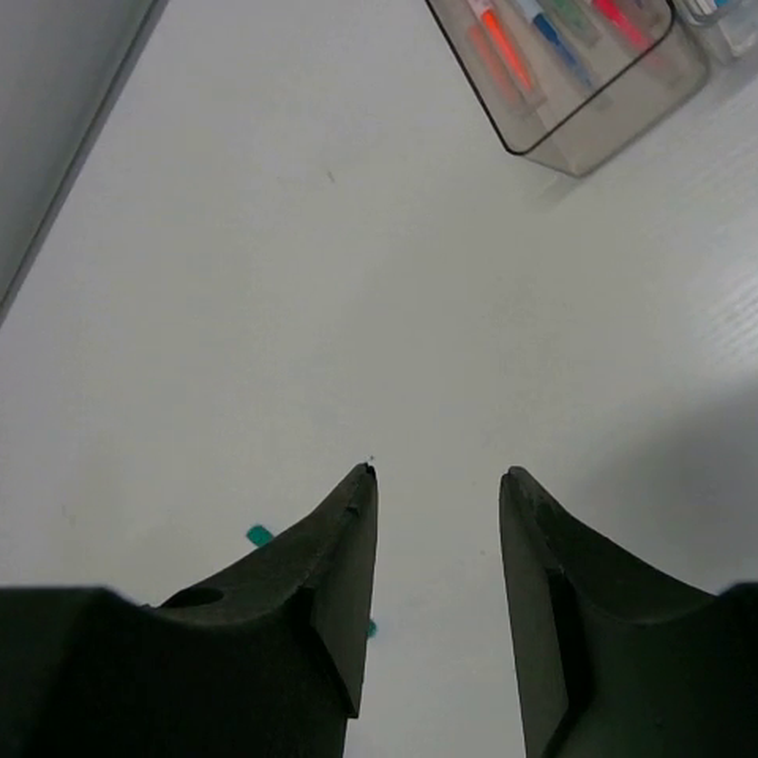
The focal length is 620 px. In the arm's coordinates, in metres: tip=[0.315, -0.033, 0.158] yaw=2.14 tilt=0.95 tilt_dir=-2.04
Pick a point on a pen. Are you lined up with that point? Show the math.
Pen: pixel (562, 54)
Spot straight below the gripper: (656, 406)
Gap right in the picture: about -0.045 m
Gap up in the picture: about 0.168 m
Picture right, in the arm's axes = (cos(yaw), sin(yaw)) = (cos(2.14), sin(2.14)) = (-0.539, 0.842)
Picture up, in the arm's axes = (-sin(yaw), cos(yaw)) = (-0.842, -0.539)
Move = gap right * picture right + gap up * picture up = -0.045 * (-0.539, 0.842) + 0.168 * (-0.842, -0.539) = (-0.117, -0.128) m
New position = tip + move = (0.315, -0.033) + (-0.117, -0.128) = (0.198, -0.161) m
Length of the move = sqrt((-0.117)^2 + (-0.128)^2) = 0.173 m
Lined up (within 0.02 m)? 0.173 >= 0.02, so no
